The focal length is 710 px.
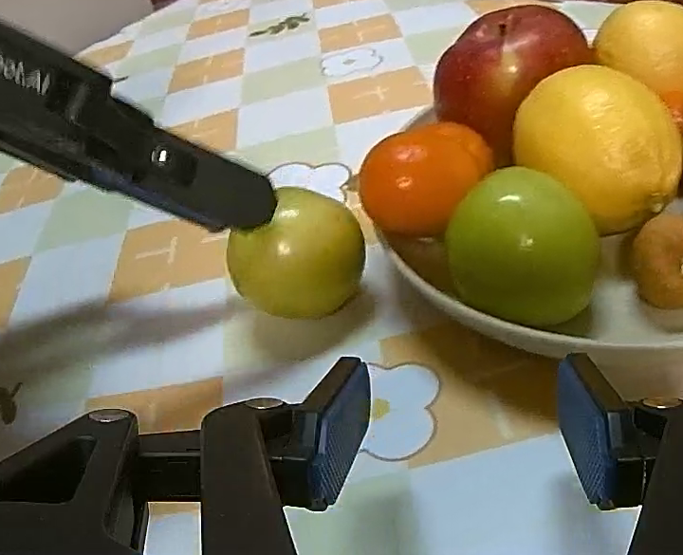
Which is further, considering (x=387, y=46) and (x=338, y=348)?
(x=387, y=46)

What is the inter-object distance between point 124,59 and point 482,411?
469 millimetres

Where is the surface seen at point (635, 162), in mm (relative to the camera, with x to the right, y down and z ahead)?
(89, -34, 201)

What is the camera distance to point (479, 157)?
251 mm

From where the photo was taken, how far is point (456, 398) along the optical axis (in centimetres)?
20.7

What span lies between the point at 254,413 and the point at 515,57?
19.7 cm

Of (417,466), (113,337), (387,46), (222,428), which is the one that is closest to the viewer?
(222,428)

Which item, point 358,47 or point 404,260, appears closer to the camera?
point 404,260

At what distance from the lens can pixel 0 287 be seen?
12.71 inches

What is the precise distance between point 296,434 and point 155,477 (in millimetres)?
21

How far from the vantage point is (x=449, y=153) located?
0.221 m

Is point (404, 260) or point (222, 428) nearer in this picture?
point (222, 428)

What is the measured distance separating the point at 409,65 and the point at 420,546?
30.5cm

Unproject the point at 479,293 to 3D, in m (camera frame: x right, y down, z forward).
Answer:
(0.039, 0.005, 0.200)

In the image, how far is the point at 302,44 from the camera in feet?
1.560

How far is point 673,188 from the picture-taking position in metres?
0.204

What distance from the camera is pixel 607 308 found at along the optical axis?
0.696ft

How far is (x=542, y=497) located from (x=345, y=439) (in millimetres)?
84

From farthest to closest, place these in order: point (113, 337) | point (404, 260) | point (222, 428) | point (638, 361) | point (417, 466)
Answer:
point (113, 337), point (404, 260), point (417, 466), point (638, 361), point (222, 428)

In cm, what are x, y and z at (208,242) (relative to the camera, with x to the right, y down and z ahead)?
(-5.9, -1.5, 30.8)

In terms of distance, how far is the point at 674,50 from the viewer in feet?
0.795

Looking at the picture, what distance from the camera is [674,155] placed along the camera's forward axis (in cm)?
20.3

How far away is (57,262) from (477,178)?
212 millimetres
